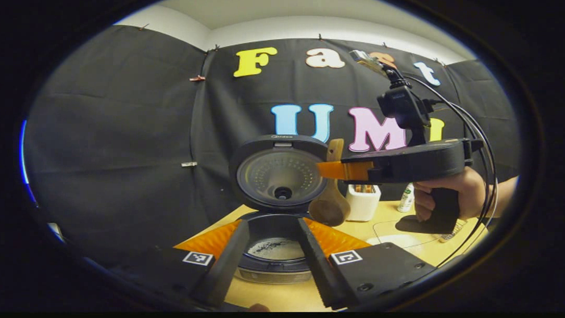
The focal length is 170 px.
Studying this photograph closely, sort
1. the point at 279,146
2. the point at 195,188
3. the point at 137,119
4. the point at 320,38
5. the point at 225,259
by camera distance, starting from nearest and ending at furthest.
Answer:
the point at 225,259 < the point at 279,146 < the point at 137,119 < the point at 320,38 < the point at 195,188

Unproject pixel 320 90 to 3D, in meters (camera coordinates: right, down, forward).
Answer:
(0.211, -0.416, 0.811)

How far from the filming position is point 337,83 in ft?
2.599

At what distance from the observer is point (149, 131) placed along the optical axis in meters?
0.677

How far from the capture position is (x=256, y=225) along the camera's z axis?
15.18 inches

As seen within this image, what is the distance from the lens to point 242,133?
35.10 inches

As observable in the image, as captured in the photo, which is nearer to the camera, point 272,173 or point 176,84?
point 272,173

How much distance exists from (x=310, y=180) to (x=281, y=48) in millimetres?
915

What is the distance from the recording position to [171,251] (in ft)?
0.215

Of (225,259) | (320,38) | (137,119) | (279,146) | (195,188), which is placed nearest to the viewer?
(225,259)

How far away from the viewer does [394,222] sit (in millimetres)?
515

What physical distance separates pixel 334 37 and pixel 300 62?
1.147ft

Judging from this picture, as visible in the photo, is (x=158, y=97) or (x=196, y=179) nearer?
(x=158, y=97)

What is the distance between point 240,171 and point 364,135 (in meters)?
0.725

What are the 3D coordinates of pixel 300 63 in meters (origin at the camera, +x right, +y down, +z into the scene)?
(0.113, -0.611, 0.799)

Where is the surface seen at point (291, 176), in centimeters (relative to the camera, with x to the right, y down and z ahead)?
(2.1, 4.6, 38.0)

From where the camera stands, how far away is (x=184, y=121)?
34.18 inches

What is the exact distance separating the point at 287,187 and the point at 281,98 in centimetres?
63.4

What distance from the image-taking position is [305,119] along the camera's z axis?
846 millimetres

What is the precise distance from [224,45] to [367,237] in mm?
1447

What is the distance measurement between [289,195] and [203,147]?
76.6 centimetres

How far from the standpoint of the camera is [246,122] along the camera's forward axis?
895mm

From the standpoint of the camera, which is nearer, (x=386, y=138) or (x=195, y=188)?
(x=386, y=138)
